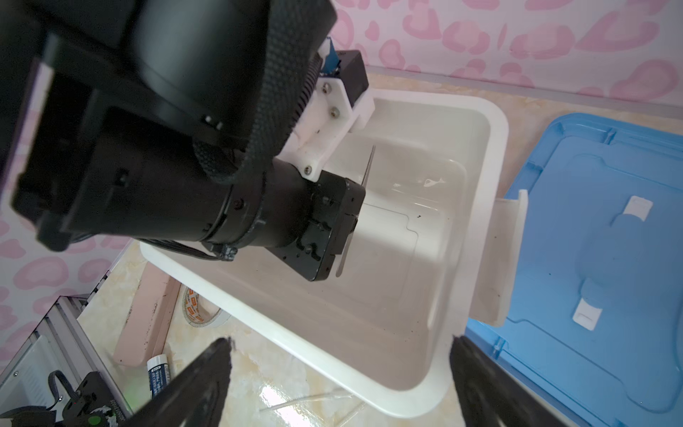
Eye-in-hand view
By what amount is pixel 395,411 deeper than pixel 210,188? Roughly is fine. Approximately 4 centimeters.
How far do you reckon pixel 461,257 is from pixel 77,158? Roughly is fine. Approximately 19 centimeters.
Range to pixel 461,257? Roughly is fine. Approximately 16 centimeters.
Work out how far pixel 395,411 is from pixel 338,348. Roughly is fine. Approximately 5 centimeters.
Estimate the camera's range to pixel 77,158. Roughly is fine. Approximately 7 centimeters.
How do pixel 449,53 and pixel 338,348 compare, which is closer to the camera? Pixel 338,348.
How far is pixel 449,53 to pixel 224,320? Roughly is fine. Approximately 58 centimeters.
